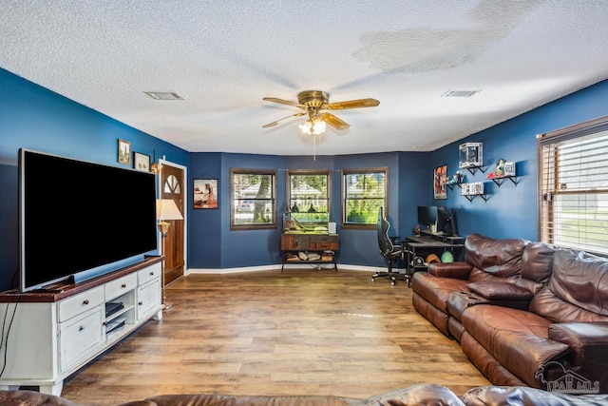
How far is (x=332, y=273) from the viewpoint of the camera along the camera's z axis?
18.4 feet

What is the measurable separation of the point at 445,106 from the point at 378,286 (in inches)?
117

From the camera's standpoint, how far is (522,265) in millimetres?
2803

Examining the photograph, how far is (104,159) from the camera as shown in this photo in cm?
325

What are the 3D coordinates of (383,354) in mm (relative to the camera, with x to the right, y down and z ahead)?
(729, 1388, 2611)

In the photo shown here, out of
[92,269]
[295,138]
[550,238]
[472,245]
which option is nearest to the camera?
[92,269]

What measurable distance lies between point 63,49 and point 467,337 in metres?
3.82

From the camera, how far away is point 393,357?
101 inches

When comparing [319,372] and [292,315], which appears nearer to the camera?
[319,372]

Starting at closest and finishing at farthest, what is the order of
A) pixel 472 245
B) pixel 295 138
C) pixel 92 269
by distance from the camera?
pixel 92 269 < pixel 472 245 < pixel 295 138

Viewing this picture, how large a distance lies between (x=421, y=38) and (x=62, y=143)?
10.5ft

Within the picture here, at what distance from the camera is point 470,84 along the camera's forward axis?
249cm

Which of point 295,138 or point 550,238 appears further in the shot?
point 295,138

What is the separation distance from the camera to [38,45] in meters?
1.86

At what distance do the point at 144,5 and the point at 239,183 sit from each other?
14.6 feet

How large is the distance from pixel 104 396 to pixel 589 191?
4.29 meters

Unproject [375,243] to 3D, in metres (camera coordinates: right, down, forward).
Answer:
(1.45, 0.83, 5.75)

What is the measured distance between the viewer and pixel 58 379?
205 cm

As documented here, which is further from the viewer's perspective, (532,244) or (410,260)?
(410,260)

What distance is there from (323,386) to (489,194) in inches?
128

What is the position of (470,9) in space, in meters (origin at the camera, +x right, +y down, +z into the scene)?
(0.89, -1.03, 1.51)

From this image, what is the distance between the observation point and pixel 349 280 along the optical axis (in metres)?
5.07

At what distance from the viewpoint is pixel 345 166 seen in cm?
596
